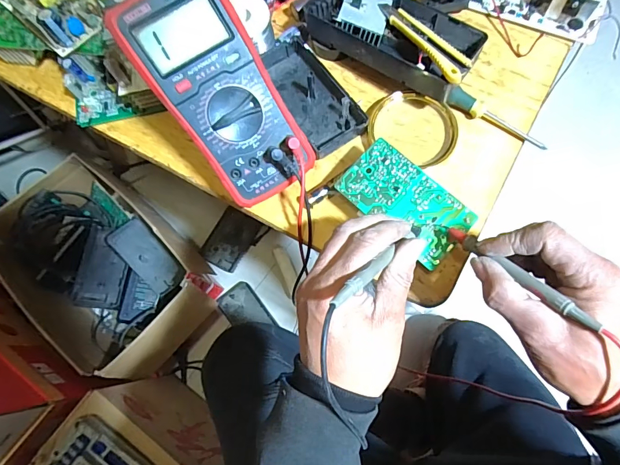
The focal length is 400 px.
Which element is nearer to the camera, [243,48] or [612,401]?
[612,401]

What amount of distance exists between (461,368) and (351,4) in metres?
0.537

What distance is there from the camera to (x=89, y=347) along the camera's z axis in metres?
0.801

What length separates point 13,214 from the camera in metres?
0.832

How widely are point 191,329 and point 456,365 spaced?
0.519m

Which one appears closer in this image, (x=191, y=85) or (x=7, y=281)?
(x=191, y=85)

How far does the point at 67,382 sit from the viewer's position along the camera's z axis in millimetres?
705

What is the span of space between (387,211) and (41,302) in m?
0.751

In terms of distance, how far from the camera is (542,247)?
0.244 metres

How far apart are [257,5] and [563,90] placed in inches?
35.90

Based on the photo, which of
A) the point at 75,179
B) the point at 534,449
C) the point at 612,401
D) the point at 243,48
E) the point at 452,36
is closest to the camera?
the point at 612,401

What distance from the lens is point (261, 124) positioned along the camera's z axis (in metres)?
0.351

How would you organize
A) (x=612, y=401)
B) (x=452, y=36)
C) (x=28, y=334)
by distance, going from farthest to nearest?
1. (x=28, y=334)
2. (x=452, y=36)
3. (x=612, y=401)

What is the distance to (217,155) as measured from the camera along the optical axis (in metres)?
0.350

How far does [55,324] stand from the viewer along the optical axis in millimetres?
793

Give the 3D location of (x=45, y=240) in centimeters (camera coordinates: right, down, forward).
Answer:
(-52.3, 1.6, 84.7)

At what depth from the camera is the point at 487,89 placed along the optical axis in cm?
40.3

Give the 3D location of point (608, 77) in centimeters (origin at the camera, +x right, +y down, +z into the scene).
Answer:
(77.1, -40.1, 94.9)

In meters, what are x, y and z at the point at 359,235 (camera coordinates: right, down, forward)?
(0.035, 0.002, 0.274)

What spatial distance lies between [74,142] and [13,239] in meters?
0.233

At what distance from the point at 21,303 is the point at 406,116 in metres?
0.760

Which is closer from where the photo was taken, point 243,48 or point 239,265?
point 243,48

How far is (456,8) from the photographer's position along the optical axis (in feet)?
1.368
